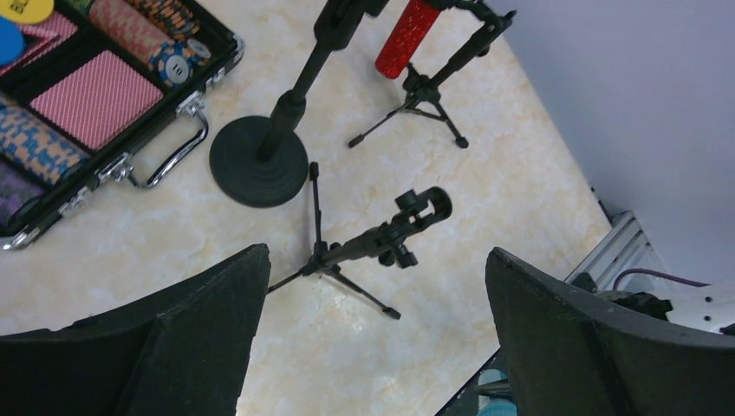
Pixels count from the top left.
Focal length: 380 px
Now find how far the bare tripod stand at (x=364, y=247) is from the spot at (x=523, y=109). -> 20.6 inches.
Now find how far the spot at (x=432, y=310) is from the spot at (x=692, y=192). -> 21.1 inches.
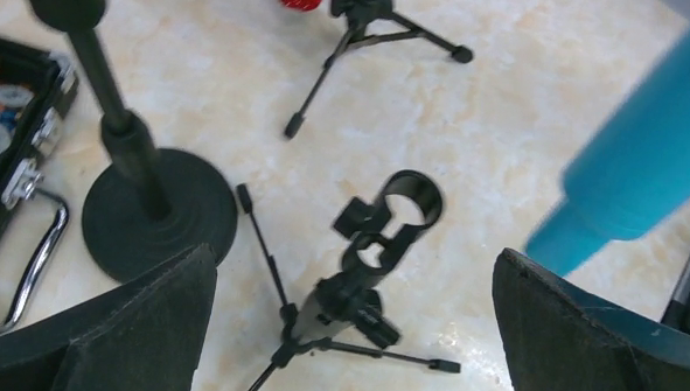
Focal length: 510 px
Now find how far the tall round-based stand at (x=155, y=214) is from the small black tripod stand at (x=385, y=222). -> 8.0 inches.
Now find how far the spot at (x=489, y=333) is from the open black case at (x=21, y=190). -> 13.9 inches.
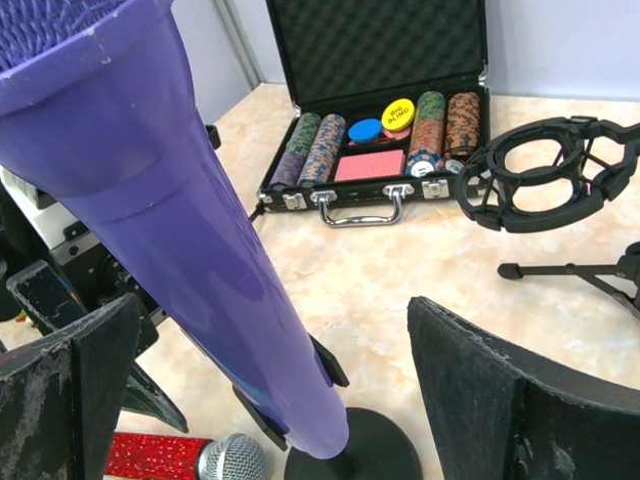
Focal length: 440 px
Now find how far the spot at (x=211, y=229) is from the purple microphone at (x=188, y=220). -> 0.3 inches.
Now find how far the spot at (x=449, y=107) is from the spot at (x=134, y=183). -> 23.6 inches.
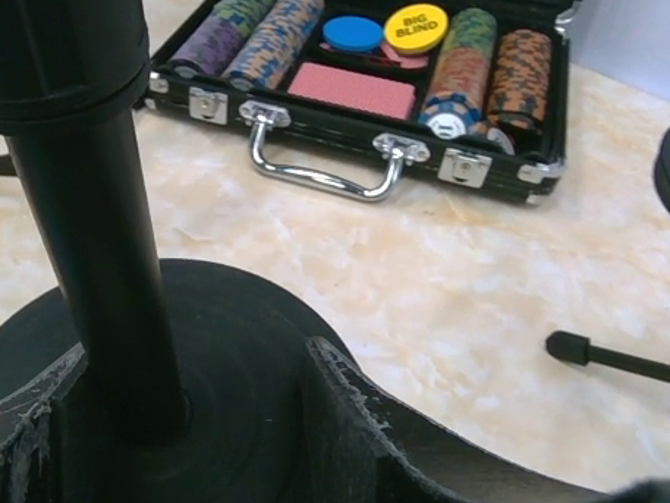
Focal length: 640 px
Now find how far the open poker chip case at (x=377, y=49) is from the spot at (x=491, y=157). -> 6.9 inches.
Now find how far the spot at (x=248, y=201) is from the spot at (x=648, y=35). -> 15.6 inches.
